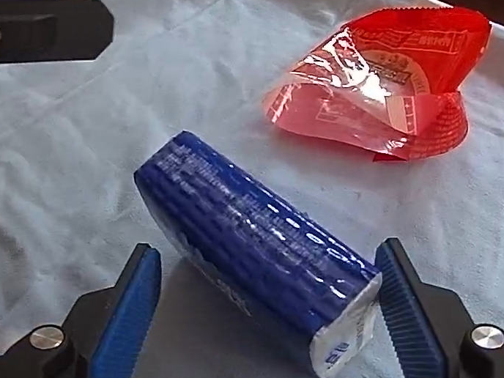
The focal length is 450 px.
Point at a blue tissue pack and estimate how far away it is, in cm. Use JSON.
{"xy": [279, 266], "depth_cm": 10.2}
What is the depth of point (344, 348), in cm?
11.1
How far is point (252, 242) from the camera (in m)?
0.107
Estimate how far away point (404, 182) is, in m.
0.176
